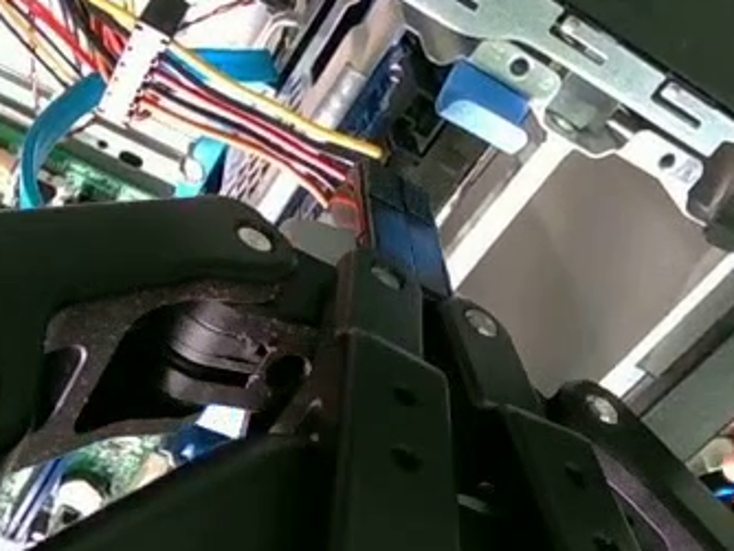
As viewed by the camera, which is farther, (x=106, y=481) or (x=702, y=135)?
(x=106, y=481)

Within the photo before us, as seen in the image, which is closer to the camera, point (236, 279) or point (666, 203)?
point (236, 279)

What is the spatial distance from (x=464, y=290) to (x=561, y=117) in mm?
154

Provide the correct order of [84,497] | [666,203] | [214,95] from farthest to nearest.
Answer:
[84,497] > [666,203] > [214,95]

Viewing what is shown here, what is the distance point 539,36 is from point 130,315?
8.2 centimetres

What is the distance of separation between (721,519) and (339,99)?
9.8 cm

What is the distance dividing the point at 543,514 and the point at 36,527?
1.275 ft

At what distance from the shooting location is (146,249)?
9.7 centimetres

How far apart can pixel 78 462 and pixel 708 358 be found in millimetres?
311

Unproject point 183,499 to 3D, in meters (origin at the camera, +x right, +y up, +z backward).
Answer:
(-0.016, -0.020, -0.076)

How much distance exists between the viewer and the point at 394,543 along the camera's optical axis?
7.2cm

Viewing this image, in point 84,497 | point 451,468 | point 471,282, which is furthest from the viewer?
point 84,497

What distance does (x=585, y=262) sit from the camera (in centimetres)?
24.9

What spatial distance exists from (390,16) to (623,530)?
4.43 inches

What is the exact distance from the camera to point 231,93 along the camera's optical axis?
15.1cm

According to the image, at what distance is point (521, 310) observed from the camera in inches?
10.69

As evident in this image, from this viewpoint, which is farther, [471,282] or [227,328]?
[471,282]

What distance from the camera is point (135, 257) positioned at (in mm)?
95

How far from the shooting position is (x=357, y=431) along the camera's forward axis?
8.4cm

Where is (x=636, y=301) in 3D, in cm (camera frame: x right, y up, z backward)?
(6.4, -0.6, -21.1)

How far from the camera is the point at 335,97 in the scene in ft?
0.543

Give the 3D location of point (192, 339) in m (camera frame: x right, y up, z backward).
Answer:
(-0.022, -0.008, -0.107)

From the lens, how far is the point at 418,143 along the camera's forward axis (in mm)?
165
